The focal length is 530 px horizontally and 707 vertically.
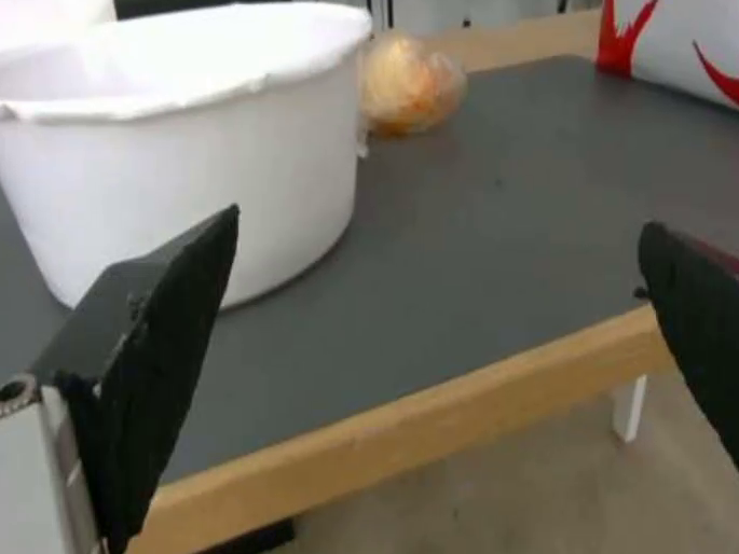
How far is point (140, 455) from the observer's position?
0.092 meters

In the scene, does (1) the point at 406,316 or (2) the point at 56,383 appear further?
(1) the point at 406,316

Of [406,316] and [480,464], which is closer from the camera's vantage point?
[406,316]

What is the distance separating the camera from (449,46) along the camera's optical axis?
2.464 feet

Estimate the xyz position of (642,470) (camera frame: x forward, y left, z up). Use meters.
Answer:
(1.146, -0.609, -0.323)

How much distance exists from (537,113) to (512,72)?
14.3 cm

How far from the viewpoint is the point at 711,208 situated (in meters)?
0.317

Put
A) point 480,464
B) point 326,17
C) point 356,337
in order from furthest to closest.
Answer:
1. point 480,464
2. point 326,17
3. point 356,337

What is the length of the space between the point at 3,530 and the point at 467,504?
45.32 inches

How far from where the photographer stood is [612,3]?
20.70 inches

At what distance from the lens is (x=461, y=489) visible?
3.813ft

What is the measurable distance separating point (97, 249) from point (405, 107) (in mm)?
274

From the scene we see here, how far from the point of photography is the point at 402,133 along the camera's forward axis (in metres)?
0.464

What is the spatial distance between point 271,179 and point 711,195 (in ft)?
0.924

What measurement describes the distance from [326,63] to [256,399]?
122mm

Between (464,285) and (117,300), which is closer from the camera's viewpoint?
(117,300)

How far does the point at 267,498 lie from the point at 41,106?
154 millimetres

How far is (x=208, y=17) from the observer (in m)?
0.413

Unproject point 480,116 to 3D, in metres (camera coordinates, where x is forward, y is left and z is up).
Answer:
(0.487, -0.106, 0.115)

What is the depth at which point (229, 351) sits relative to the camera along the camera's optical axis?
25.6 centimetres

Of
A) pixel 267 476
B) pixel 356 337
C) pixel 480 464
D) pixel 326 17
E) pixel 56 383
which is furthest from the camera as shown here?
pixel 480 464

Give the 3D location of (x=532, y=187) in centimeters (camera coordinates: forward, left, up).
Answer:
(36.5, -11.7, 4.9)

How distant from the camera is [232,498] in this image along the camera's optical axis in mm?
210
